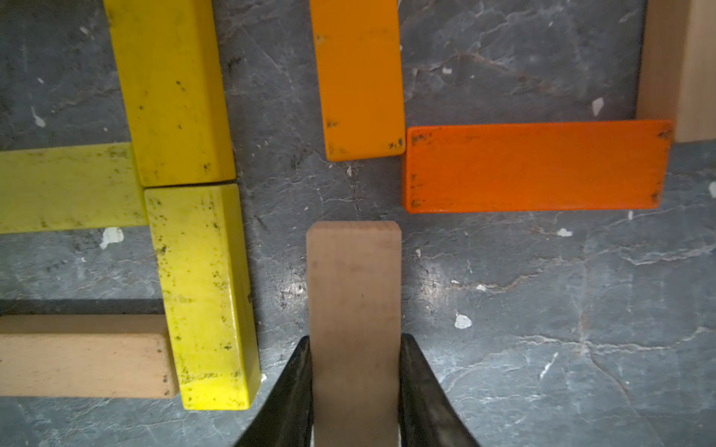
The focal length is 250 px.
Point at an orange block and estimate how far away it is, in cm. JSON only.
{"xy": [536, 166], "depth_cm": 8.7}
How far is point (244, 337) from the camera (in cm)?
10.5
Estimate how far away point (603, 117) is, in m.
0.10
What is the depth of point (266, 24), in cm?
9.4
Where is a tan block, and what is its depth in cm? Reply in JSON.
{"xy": [353, 279], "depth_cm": 7.6}
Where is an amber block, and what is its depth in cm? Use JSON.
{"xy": [360, 78], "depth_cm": 8.4}
